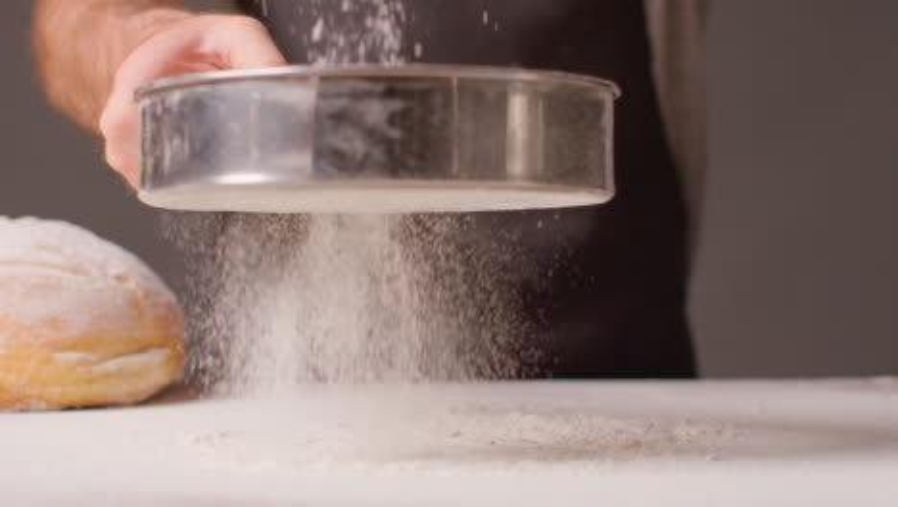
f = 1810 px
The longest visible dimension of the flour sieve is 21 centimetres.
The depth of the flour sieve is 80 centimetres.
